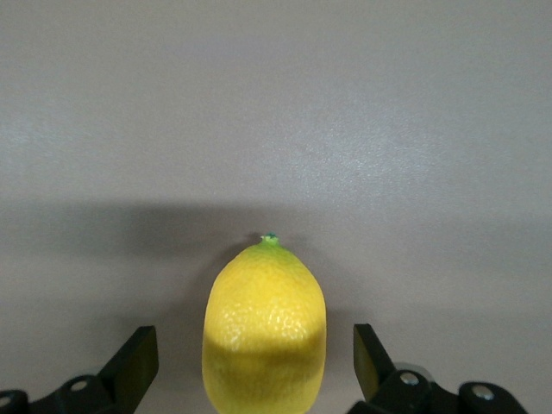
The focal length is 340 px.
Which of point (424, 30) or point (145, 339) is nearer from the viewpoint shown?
point (145, 339)

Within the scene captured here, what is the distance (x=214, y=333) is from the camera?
139 mm

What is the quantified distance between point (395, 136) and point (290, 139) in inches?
2.31

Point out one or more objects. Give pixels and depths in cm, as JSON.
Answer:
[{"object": "lemon", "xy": [265, 332], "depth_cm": 13.1}]

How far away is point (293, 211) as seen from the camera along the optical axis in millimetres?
188

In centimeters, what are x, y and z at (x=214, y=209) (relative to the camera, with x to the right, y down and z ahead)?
(-3.6, 0.0, 18.7)

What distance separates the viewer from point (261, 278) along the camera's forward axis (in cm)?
14.2

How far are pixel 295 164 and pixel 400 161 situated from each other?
59mm

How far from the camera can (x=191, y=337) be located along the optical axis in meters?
0.191

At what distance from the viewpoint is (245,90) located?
18.4cm

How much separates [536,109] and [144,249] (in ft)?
0.768

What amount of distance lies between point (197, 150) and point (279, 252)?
74mm

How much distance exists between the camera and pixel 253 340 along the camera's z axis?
5.14 inches

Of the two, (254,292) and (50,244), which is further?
(50,244)

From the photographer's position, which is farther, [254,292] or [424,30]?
[424,30]

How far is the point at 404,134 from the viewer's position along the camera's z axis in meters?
0.186

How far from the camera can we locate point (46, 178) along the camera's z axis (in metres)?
0.186

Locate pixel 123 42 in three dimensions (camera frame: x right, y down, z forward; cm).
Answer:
(-8.5, -9.1, 18.2)
